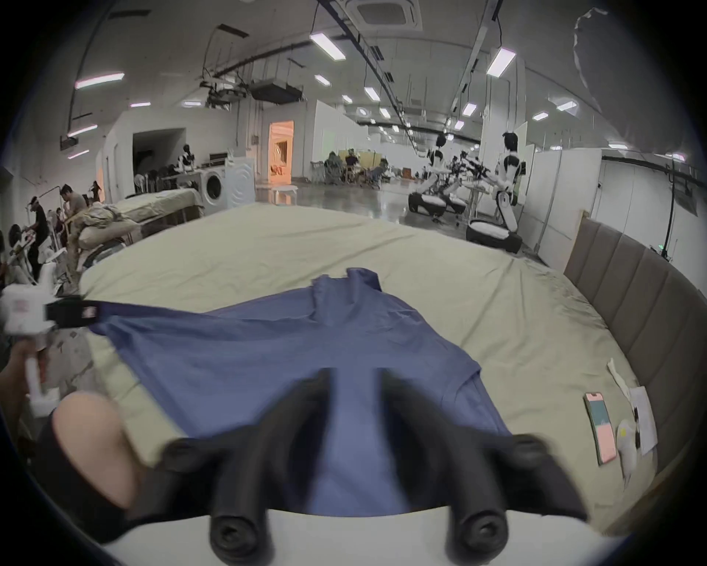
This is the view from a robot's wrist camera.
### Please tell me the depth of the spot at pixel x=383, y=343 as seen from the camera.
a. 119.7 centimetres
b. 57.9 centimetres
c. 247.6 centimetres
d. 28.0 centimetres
d. 28.0 centimetres

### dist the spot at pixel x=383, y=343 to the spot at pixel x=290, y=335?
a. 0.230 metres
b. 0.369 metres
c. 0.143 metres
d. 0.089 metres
c. 0.143 metres

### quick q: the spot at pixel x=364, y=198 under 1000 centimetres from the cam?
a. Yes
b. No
a. Yes

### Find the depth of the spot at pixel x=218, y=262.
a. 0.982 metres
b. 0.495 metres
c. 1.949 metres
b. 0.495 metres

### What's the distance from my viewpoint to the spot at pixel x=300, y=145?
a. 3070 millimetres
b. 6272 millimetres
b. 6272 millimetres

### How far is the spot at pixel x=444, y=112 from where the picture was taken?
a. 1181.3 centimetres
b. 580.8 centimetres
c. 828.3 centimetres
b. 580.8 centimetres

